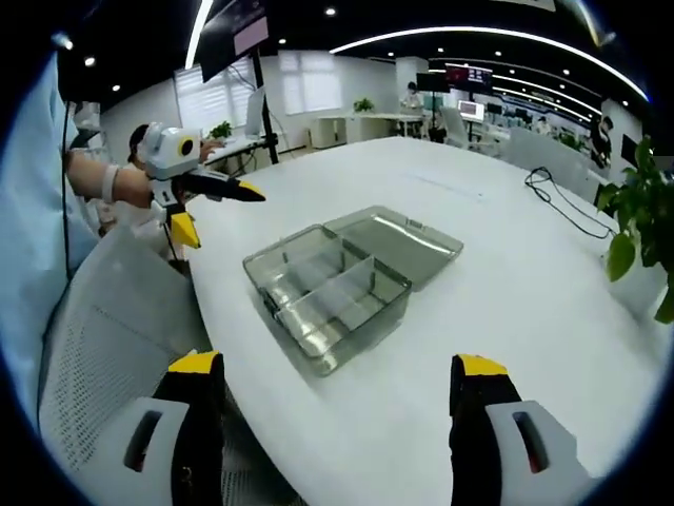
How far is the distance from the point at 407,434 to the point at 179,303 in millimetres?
317

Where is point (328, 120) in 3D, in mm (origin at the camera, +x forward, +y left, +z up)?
(4208, 213, 2990)

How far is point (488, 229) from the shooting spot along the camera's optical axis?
1.101 ft

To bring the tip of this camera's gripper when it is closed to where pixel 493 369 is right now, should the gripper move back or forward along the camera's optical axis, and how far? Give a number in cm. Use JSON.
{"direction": "back", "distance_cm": 2.2}

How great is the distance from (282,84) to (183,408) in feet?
17.67

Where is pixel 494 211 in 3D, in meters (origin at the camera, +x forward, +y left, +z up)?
(0.384, -0.335, 0.099)

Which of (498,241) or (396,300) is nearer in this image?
(396,300)

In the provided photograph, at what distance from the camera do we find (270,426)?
14.3cm

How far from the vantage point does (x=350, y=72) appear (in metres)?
4.13

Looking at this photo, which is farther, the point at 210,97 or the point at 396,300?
the point at 210,97

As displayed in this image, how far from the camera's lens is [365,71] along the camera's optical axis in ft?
13.93

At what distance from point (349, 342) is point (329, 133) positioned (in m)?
5.05

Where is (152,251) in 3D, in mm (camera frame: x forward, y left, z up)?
(248, 278, 10)

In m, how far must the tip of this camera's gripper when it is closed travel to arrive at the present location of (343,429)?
0.08

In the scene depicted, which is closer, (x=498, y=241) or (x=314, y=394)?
(x=314, y=394)

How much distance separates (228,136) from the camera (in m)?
2.66

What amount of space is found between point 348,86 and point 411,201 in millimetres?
5662

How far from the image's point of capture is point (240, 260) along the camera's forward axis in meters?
0.33

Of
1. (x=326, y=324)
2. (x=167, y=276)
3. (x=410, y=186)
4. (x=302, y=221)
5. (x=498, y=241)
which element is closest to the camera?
(x=326, y=324)

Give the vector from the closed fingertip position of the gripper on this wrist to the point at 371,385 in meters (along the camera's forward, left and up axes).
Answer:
(0.045, -0.025, -0.049)

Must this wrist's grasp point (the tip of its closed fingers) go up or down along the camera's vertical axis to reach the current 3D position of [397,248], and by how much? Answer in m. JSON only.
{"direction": "up", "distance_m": 0.074}

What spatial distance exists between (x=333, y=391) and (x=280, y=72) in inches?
214.65

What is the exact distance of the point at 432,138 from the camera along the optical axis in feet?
11.11

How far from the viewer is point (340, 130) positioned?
4.35m

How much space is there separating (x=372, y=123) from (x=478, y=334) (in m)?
4.13

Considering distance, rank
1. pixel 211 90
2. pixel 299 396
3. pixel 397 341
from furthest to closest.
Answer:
pixel 211 90 → pixel 397 341 → pixel 299 396

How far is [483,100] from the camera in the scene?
3.86 metres
